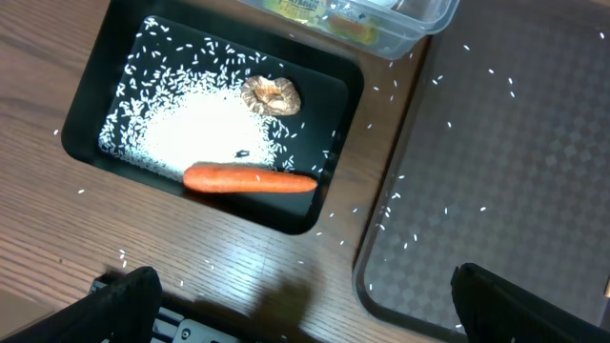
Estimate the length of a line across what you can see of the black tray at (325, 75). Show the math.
True size ≈ 28.4 cm
Edge pixels: (86, 66), (338, 154)
Apparent size = √((338 − 86)² + (154 − 66)²) = 267 px
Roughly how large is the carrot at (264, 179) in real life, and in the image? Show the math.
True size ≈ 13.5 cm
Edge pixels: (183, 179), (313, 179)
Apparent size = 313 − 183 = 130 px
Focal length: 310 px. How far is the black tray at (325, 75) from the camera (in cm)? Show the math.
Depth = focal length × true size ÷ apparent size = 310 × 28.4 ÷ 267 = 33.0 cm
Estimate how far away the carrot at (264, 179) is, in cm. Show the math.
Depth = focal length × true size ÷ apparent size = 310 × 13.5 ÷ 130 = 32.2 cm
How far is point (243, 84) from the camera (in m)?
0.347
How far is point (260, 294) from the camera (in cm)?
34.1
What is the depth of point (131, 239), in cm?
34.3
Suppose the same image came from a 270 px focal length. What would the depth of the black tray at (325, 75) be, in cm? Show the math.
Depth = focal length × true size ÷ apparent size = 270 × 28.4 ÷ 267 = 28.7 cm
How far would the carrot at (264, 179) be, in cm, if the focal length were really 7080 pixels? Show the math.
Depth = focal length × true size ÷ apparent size = 7080 × 13.5 ÷ 130 = 735.2 cm
